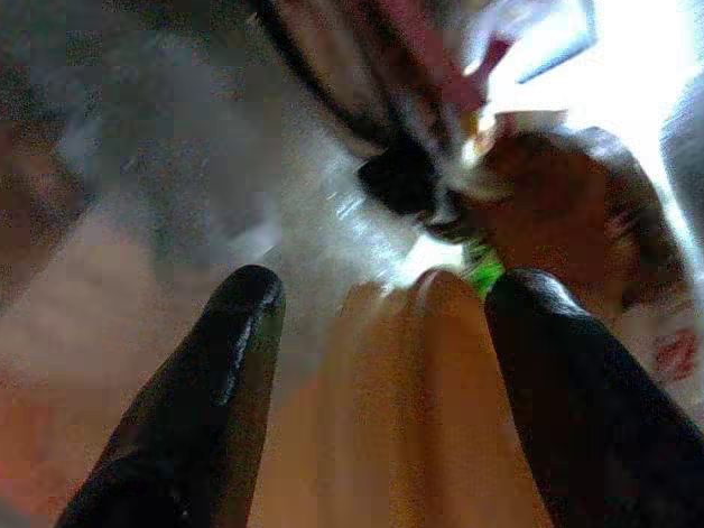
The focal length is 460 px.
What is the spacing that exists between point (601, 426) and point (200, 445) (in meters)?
0.05

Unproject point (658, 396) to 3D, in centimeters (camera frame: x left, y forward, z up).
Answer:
(-4.2, 6.1, -1.8)

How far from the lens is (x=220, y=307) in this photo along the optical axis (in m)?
0.08

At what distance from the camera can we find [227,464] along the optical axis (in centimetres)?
6.1

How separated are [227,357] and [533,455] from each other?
0.05 meters

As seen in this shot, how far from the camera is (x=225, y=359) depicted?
68mm

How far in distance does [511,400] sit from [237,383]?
51 mm

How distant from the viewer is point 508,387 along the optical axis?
87mm

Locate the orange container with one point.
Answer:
(409, 398)

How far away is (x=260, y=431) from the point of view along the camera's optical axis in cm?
7.6

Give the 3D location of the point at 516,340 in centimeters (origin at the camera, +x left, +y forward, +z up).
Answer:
(-3.1, 8.4, -1.4)

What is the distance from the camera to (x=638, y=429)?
0.06 metres

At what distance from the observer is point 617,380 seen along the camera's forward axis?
0.06 metres

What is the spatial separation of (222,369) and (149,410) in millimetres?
11

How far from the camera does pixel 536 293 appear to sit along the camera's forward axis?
3.37 inches
